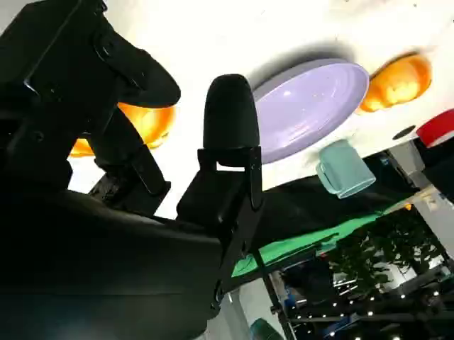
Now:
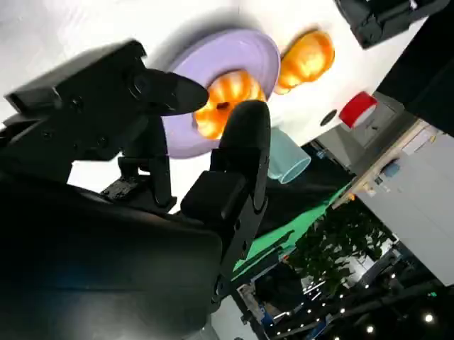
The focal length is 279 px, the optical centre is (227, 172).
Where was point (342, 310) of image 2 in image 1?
[370, 313]
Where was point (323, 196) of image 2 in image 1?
[378, 206]
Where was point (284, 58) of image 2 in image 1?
[371, 81]
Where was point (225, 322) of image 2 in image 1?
[251, 302]
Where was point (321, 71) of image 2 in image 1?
[412, 98]
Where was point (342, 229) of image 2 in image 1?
[388, 234]
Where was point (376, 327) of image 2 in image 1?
[403, 339]
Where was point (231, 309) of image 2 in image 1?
[258, 292]
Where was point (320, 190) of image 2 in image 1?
[376, 199]
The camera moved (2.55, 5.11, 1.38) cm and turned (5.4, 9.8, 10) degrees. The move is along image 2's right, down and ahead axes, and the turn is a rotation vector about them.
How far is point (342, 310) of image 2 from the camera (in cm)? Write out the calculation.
In image 1: (370, 313)
Lens distortion: small
Corrected for the turn = (370, 313) rotated by (-5.4, -9.8, -10) degrees = (343, 312)
Disparity in y = 312 - 310 = 2 px, too small to triangulate
Depth ≈ 537.4 cm
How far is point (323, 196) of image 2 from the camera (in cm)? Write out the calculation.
In image 1: (378, 206)
Lens distortion: small
Corrected for the turn = (378, 206) rotated by (-5.4, -9.8, -10) degrees = (328, 208)
Disparity in y = 208 - 196 = 12 px
Pixels from centre = 208 - 172 = 36 px
Depth = (focal length × move down - pixels from centre × move ahead) / disparity = (279 × 5.11 - 36 × 1.38) / 12 = (1425.69 - 49.68) / 12 = 1376.01 / 12 = 114.7 cm
